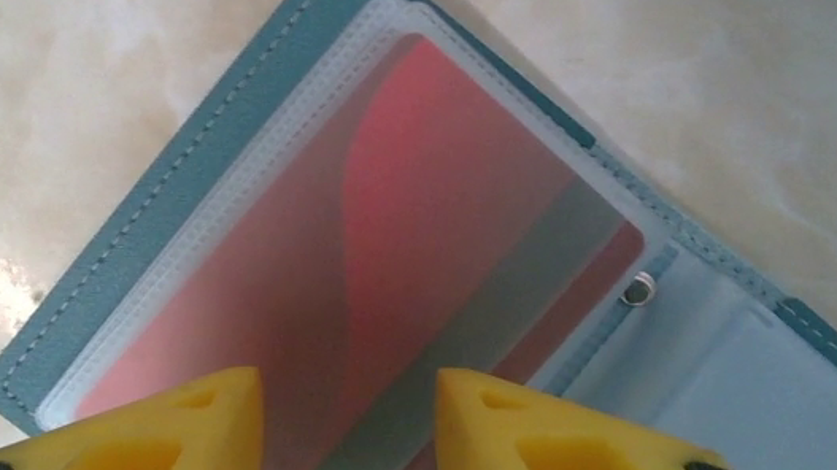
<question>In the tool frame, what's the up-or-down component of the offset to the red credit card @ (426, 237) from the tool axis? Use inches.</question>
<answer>up: 0.6 inches</answer>
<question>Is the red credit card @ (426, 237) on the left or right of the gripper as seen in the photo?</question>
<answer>right</answer>
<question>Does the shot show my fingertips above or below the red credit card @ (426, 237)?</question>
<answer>below</answer>
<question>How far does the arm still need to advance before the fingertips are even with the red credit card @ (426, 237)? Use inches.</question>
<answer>approx. 0.8 inches</answer>
